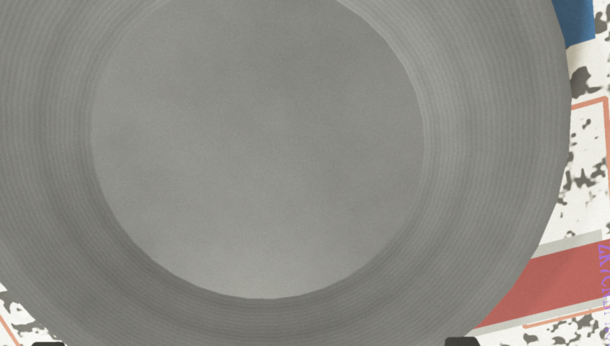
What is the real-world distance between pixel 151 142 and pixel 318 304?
0.104m

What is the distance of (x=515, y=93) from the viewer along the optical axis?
16.3cm

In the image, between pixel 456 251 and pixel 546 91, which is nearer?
pixel 546 91

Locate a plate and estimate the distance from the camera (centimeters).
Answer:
(275,166), 18.4 centimeters

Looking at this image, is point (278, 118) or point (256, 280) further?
point (256, 280)

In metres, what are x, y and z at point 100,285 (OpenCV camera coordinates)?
(-0.091, 0.050, 0.194)

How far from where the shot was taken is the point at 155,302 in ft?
0.657

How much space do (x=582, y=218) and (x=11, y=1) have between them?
9.60 inches

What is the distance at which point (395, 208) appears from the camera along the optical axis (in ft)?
0.626

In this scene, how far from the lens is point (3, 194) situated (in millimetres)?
175

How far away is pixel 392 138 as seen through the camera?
0.180 metres

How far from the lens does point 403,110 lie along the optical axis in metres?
0.176

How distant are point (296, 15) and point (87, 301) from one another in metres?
0.151

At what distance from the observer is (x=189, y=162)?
7.19 inches

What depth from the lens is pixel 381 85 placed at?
173mm

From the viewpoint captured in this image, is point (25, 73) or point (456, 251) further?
point (456, 251)

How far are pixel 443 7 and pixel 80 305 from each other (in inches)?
7.59

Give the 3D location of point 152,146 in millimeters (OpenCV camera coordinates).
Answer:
(-63, -11, 180)
